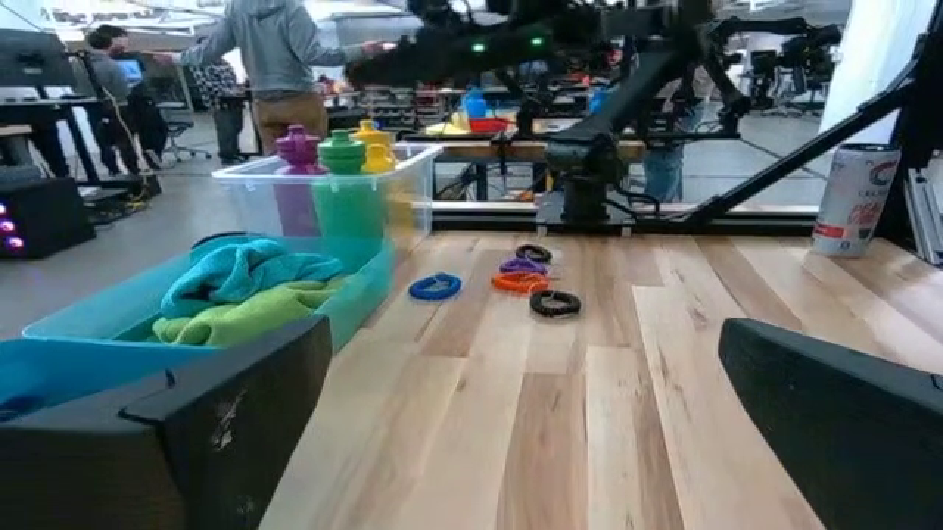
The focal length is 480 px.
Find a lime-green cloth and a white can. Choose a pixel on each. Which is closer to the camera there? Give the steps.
Lime-green cloth: pixel (224, 324), depth ≈ 39.6 cm
White can: pixel (865, 162), depth ≈ 60.9 cm
Depths: 39.6 < 60.9
Answer: lime-green cloth
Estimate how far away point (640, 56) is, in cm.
74.7
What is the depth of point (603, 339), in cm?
46.9
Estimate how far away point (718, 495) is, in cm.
29.4
